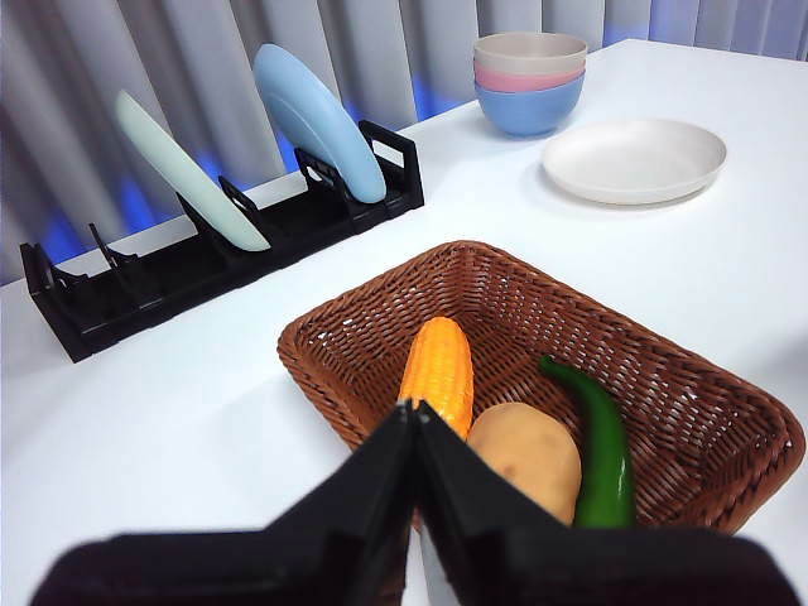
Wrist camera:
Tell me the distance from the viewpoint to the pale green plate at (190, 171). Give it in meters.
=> 0.501 m
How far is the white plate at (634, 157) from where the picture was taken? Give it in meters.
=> 0.704 m
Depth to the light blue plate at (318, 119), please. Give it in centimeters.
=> 55.6 cm
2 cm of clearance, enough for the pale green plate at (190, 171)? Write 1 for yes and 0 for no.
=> 0
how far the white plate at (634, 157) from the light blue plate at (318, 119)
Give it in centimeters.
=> 39.1 cm
